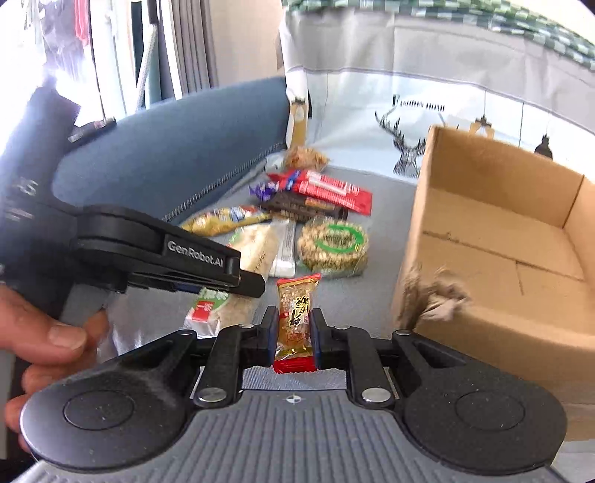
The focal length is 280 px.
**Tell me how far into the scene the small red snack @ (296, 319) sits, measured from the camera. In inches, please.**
About 4.9 in

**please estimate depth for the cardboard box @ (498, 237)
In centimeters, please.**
About 29.3 cm

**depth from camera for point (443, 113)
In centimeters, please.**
About 48.3 cm

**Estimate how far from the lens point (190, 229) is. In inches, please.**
About 13.3 in

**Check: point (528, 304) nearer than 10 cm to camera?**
No

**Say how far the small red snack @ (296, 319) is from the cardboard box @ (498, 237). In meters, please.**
About 0.320 m

